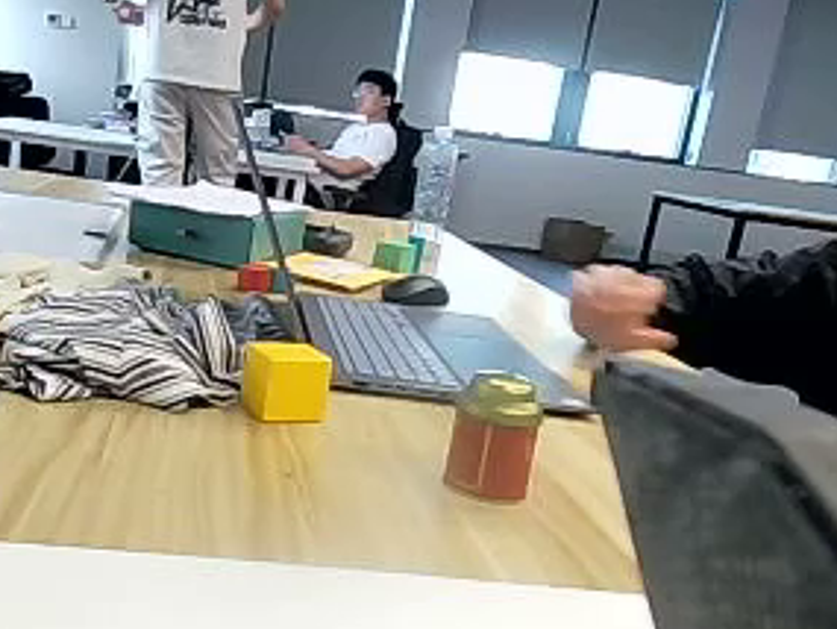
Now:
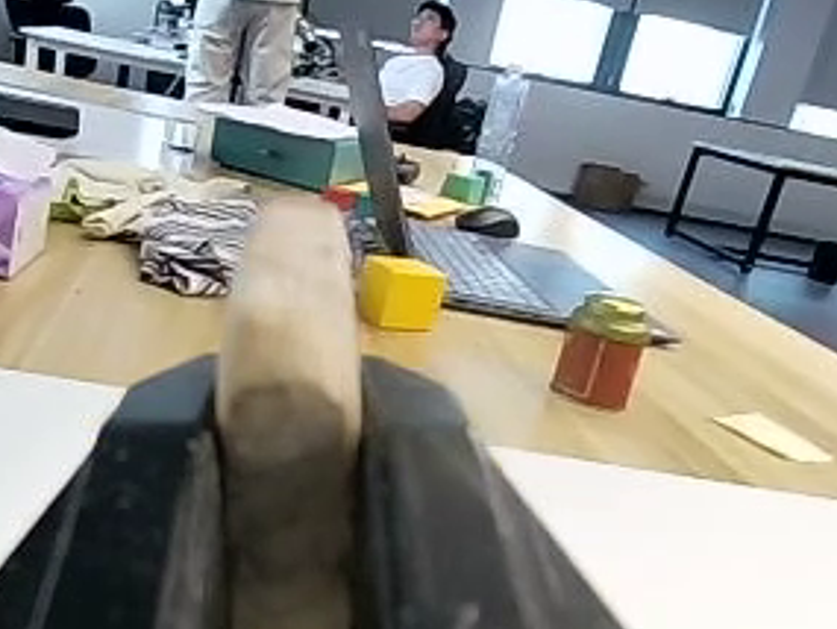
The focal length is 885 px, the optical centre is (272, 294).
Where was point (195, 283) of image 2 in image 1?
[52, 387]
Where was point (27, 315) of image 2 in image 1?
out of view
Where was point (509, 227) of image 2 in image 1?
[437, 295]
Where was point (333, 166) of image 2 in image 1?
[253, 242]
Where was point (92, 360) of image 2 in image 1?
out of view
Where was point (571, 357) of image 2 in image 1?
[459, 445]
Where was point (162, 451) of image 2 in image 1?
on the gripper
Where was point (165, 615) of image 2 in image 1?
on the gripper
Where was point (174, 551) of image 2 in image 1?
on the gripper
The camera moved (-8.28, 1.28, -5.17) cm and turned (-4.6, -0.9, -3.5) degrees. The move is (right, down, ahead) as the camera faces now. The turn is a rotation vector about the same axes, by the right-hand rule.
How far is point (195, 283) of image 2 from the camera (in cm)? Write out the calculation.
Same point in image 1: (52, 387)
Lens distortion: small
With the camera's turn undone = (52, 387) rotated by (4.6, 0.9, 3.5) degrees = (65, 302)
Shift in x = 65 - 195 = -130 px
Pixels from centre = 65 - 272 = -207 px
Depth = (focal length * move right - pixels from centre * move ahead) / shift = (885 * (-8.28) - (-207) * (-5.17)) / (-130) = (-7327.8 - 1070.19) / (-130) = -8397.99 / (-130) = 64.6 cm
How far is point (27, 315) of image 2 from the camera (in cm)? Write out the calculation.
Same point in image 1: out of view, so can't triangulate
Depth ≈ 54.3 cm
